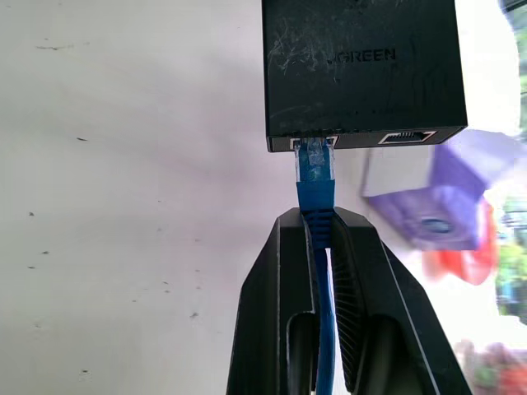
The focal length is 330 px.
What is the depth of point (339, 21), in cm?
8.8
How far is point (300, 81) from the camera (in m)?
0.088
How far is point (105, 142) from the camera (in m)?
0.141
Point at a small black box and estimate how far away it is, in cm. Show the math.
Location: (363, 73)
Edge pixels: (265, 76), (461, 70)
Apparent span = √((461 − 265)² + (76 − 70)²) = 196 px
Actual span ≈ 5.2 cm
Distance = focal length × actual span ÷ apparent span = 330 × 5.2 ÷ 196 = 8.8 cm
